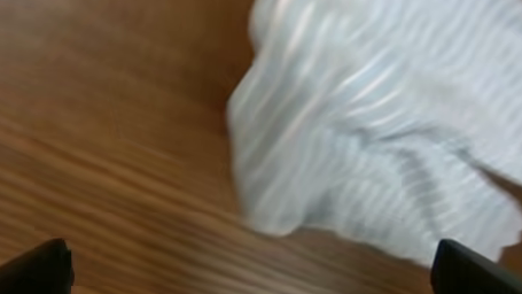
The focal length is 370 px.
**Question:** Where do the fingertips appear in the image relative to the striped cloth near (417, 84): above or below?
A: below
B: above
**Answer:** A

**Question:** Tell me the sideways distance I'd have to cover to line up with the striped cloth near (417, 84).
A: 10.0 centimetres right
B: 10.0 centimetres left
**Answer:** A

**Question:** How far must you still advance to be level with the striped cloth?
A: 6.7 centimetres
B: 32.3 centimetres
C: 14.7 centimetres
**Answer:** C

